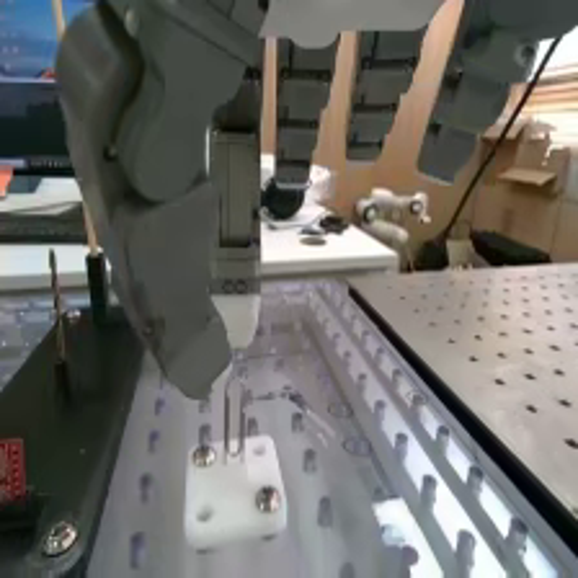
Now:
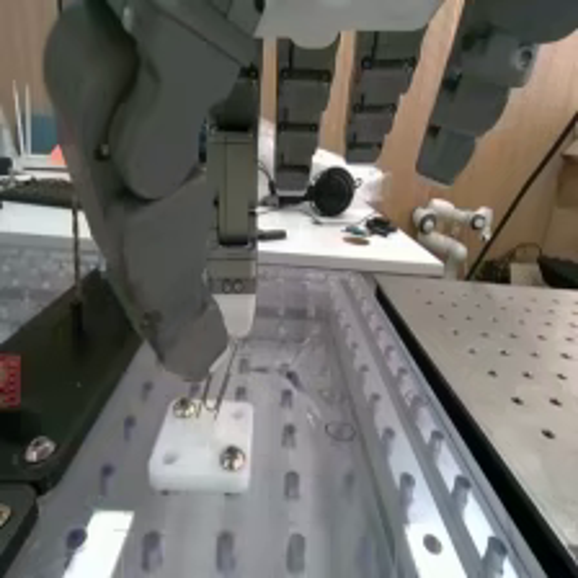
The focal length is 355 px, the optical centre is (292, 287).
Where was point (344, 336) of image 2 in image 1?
[333, 346]
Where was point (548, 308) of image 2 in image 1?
[502, 287]
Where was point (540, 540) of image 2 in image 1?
[546, 509]
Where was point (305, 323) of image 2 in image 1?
[293, 339]
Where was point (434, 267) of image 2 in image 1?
[390, 258]
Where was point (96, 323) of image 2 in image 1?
[82, 378]
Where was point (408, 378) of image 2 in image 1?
[403, 378]
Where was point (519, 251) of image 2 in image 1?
[453, 229]
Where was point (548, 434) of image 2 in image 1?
[531, 409]
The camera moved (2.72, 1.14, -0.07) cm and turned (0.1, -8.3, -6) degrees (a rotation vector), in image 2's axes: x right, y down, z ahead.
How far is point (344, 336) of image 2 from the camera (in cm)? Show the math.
Match in image 1: (333, 346)
Lens distortion: small, but non-square pixels can throw off triangulation
Depth ≈ 25.1 cm
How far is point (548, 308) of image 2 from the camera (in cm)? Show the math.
Match in image 1: (502, 287)
Lens distortion: small
Corrected for the turn = (502, 287) rotated by (-0.1, 8.3, 6) degrees = (577, 315)
Shift in x = 577 - 548 = 29 px
Pixels from centre = 577 - 292 = 285 px
Depth = (focal length × move right - pixels from centre × move ahead) / shift = (355 × 2.72 - 285 × (-0.07)) / 29 = (965.6 - (-19.95)) / 29 = 985.55 / 29 = 34.0 cm
